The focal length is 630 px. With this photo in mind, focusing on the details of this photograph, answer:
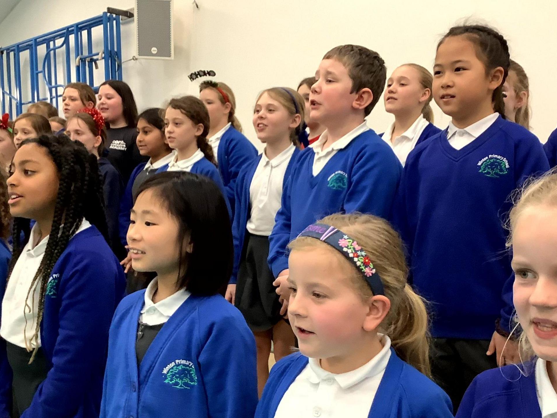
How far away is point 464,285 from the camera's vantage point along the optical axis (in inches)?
72.7

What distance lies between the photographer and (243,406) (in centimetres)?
155

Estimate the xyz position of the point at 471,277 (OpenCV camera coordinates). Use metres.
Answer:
(0.56, 0.20, 1.84)

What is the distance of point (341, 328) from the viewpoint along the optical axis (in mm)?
1298

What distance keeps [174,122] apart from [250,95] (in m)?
2.51

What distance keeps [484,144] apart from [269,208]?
52.5 inches

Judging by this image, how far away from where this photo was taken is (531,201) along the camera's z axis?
3.24 feet

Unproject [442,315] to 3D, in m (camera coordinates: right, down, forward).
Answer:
(0.49, 0.31, 1.87)

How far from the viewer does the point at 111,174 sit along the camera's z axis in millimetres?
3701

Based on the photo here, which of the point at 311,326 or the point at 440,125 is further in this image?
the point at 440,125

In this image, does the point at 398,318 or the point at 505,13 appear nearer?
the point at 398,318

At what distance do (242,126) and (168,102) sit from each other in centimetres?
203

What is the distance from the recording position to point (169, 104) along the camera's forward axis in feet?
12.1

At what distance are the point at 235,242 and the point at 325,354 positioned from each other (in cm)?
190

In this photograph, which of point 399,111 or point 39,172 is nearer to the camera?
point 39,172

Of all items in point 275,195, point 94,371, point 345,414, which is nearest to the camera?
point 345,414

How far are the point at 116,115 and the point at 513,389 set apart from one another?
3894 millimetres

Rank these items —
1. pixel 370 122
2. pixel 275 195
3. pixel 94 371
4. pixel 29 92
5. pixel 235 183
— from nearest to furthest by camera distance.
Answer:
pixel 94 371
pixel 275 195
pixel 235 183
pixel 370 122
pixel 29 92

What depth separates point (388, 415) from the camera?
4.02 feet

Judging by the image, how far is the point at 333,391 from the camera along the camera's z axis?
130cm

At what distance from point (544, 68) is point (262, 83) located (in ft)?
8.88

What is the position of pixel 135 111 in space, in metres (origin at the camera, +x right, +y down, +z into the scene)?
(-1.03, -0.70, 4.53)

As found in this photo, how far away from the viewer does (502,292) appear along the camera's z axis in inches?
70.9
